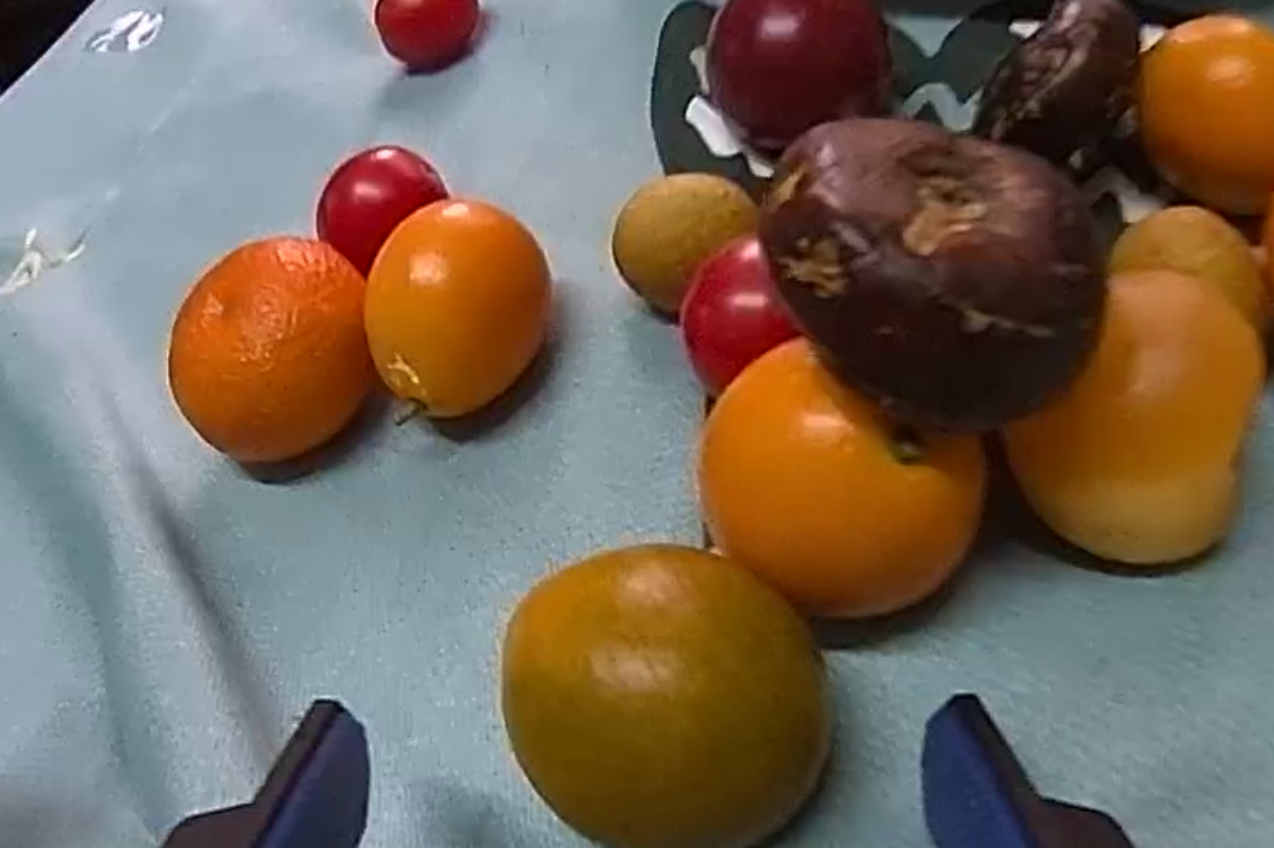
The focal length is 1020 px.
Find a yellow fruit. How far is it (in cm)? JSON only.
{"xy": [664, 685], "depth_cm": 10.8}
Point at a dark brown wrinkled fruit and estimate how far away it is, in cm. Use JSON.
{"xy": [939, 268], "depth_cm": 10.1}
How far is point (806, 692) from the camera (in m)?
0.111
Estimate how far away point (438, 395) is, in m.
0.174
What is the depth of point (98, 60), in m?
0.383
